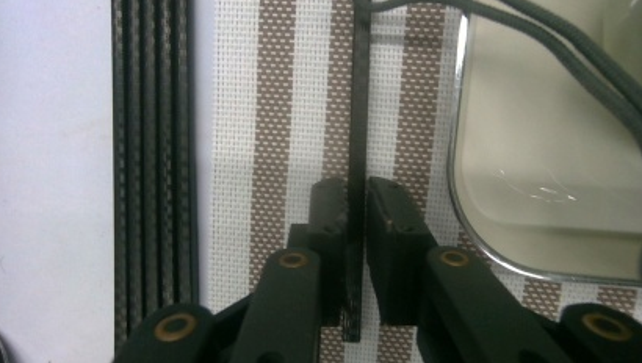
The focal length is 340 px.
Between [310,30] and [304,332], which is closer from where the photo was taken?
[304,332]

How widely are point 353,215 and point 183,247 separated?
0.199 ft

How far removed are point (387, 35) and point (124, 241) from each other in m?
0.110

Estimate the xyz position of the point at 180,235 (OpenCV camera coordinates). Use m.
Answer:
(-0.047, 0.018, 0.115)

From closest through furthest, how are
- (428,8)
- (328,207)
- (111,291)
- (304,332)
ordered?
(304,332), (328,207), (428,8), (111,291)

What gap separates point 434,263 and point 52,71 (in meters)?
0.134

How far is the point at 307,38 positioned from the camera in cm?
10.6

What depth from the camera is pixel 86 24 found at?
11.2 cm

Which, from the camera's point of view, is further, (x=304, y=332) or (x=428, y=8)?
(x=428, y=8)

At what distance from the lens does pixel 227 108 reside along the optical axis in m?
0.111

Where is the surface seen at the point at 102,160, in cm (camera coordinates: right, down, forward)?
(-7.5, -0.7, 11.7)

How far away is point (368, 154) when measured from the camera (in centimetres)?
10.7

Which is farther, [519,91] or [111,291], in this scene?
[111,291]

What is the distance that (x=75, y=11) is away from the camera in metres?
0.111

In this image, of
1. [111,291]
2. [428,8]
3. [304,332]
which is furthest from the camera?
[111,291]

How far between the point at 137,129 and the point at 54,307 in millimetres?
76

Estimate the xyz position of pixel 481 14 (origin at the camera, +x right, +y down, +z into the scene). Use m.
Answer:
(0.045, -0.047, 0.095)

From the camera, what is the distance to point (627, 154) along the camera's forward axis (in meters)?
0.099

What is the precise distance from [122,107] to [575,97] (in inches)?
5.51

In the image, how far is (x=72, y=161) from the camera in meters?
0.118

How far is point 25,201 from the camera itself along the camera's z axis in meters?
0.121

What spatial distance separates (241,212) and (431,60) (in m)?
0.077

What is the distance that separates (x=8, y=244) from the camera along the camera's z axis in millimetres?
124
